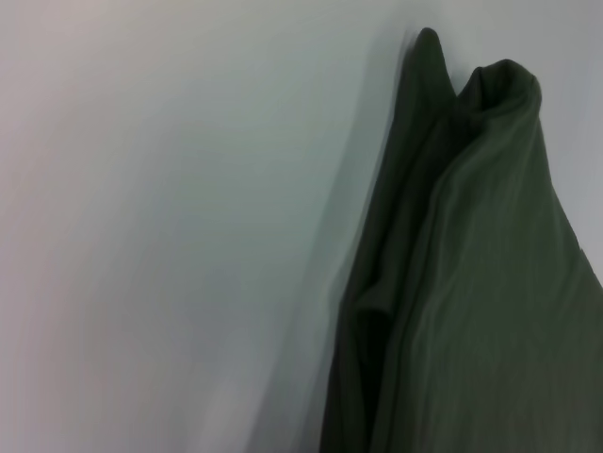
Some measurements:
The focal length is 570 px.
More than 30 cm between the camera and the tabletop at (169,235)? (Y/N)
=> N.
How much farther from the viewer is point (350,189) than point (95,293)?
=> 8 cm.
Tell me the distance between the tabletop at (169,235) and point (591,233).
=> 41 cm.
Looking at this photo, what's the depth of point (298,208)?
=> 18 cm.
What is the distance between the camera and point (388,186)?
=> 22 cm.
